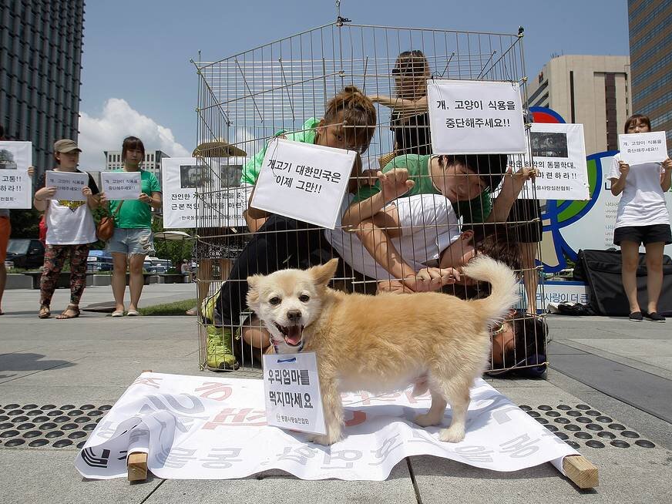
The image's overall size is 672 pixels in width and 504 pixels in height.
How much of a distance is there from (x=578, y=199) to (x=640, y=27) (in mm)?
82847

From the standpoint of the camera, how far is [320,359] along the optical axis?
2.04 metres

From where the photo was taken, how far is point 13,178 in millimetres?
6449

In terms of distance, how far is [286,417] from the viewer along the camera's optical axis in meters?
2.07

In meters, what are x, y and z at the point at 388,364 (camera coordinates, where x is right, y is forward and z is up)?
(0.24, 1.98, -0.51)

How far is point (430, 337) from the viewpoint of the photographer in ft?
6.52

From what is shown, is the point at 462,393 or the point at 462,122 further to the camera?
the point at 462,122

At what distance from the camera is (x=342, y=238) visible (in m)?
3.23

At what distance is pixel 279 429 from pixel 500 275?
4.27 ft

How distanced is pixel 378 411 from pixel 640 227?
4787mm

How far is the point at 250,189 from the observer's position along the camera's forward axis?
12.5ft

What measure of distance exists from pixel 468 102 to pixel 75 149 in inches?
228

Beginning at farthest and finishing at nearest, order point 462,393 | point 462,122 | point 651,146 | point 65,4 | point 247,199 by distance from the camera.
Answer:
point 65,4, point 651,146, point 247,199, point 462,122, point 462,393

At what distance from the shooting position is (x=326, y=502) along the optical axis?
1.47 m

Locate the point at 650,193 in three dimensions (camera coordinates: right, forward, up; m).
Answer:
(3.93, 5.33, 0.73)

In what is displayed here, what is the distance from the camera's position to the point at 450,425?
2073mm

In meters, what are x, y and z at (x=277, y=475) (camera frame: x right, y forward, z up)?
(-0.22, 1.68, -0.85)

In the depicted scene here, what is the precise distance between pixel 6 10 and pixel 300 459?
7147cm

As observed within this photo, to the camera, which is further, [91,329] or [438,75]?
[91,329]

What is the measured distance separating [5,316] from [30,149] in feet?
8.33

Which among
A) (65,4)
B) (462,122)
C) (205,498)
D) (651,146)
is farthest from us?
(65,4)

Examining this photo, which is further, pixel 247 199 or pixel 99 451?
pixel 247 199

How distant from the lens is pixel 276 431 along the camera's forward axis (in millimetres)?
2088
